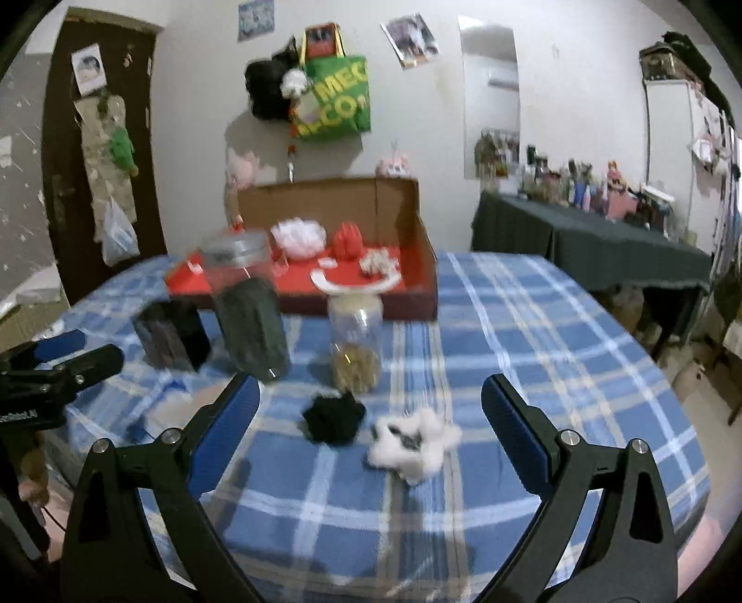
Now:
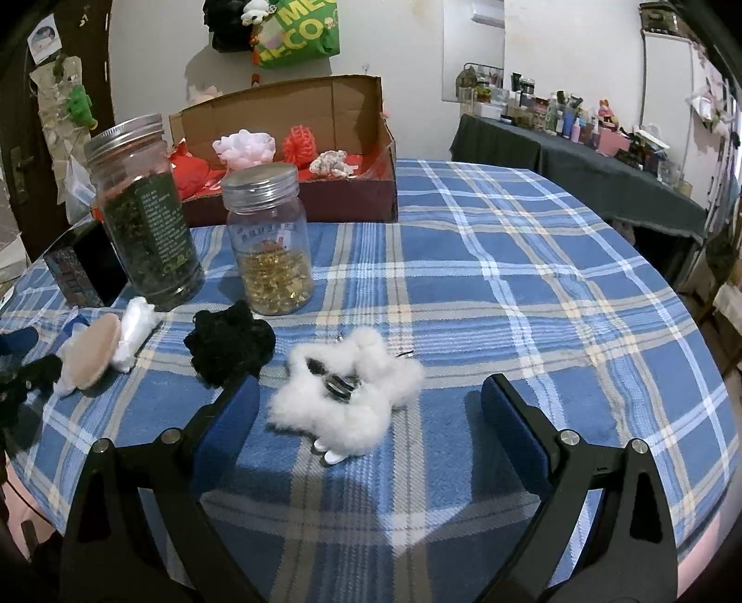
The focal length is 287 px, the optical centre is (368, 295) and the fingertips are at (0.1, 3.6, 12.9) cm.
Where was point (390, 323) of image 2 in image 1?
[438, 402]
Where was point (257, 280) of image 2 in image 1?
[346, 371]
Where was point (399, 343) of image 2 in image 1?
[444, 415]
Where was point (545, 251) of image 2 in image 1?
[547, 340]
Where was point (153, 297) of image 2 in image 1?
[254, 375]
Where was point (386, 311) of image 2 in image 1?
[434, 393]
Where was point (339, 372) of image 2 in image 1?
[409, 433]
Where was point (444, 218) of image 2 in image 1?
[471, 318]
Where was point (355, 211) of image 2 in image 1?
[405, 314]
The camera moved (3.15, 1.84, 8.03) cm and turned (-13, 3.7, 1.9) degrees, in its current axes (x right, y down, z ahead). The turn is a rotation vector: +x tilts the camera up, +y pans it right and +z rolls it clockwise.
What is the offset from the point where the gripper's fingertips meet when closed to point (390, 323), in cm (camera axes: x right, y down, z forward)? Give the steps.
Same point in image 1: (438, 402)
Lens distortion: too large to triangulate
Depth by eye ≈ 14.8 cm
Right of the camera = (x − centre x) × depth / focal length = (390 − 368) × 14.8 / 287 = 1.1 cm
Down from the camera = (y − centre y) × depth / focal length = (323 − 295) × 14.8 / 287 = 1.4 cm
Offset = (right, down, depth) − fingertips = (1.1, 1.4, 14.8) − (0.1, 3.6, 12.9) = (1.0, -2.2, 1.9) cm
Would closing now pinch that exact spot? no
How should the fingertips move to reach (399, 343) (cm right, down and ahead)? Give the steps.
Same point in image 1: (444, 415)
Lens distortion: too large to triangulate
Depth by eye ≈ 14.0 cm
Right of the camera = (x − centre x) × depth / focal length = (399 − 368) × 14.0 / 287 = 1.5 cm
Down from the camera = (y − centre y) × depth / focal length = (343 − 295) × 14.0 / 287 = 2.3 cm
Offset = (right, down, depth) − fingertips = (1.5, 2.3, 14.0) − (0.1, 3.6, 12.9) = (1.4, -1.3, 1.1) cm
Would closing now pinch that exact spot? maybe
